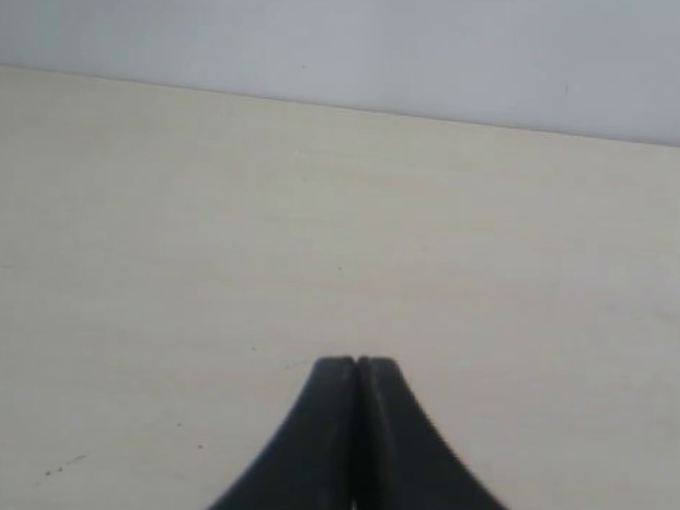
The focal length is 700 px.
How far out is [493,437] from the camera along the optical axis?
0.358 metres

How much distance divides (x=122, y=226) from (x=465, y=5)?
35.0 centimetres

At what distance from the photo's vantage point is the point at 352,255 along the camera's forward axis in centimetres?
47.4

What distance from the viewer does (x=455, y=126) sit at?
2.190ft

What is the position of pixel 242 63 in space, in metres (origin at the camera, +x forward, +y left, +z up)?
(0.653, 0.092, 0.179)

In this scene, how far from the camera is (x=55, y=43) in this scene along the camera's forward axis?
650 mm

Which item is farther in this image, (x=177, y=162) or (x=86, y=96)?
(x=86, y=96)

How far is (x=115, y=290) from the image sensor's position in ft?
1.378

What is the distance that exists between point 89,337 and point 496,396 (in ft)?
0.726

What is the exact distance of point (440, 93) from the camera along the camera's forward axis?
0.662 m

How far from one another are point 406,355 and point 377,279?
69 mm

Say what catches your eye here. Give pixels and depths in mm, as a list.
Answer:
- bare tabletop (186, 226): 481 mm

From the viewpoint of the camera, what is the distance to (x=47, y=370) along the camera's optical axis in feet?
1.196

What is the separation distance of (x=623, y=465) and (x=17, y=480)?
281 millimetres

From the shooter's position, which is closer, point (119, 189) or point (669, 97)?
point (119, 189)

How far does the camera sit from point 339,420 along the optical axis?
94 millimetres

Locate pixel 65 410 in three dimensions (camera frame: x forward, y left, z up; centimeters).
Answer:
(34.5, 13.1, -7.4)
